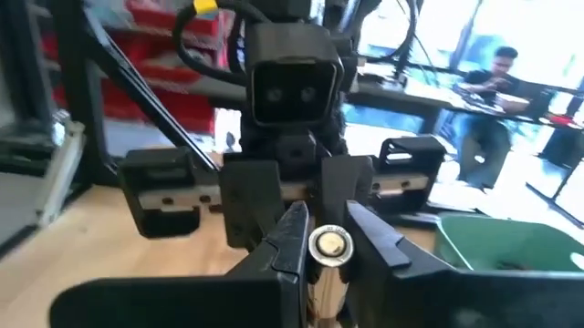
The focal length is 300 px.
The battery at column 330, row 244 appears at a camera distance of 0.08 m.
Relative to the camera, pixel column 482, row 156 sits at a depth of 2.42 m.
Measured point to point, the battery at column 330, row 244 and pixel column 478, row 213 are 0.60 m apart.
Checking pixel column 122, row 211 against pixel column 19, row 35, the farther from the camera turns out to be pixel column 19, row 35.
When pixel column 558, row 74 and pixel column 478, row 213 are compared by camera distance, the farther is pixel column 558, row 74.
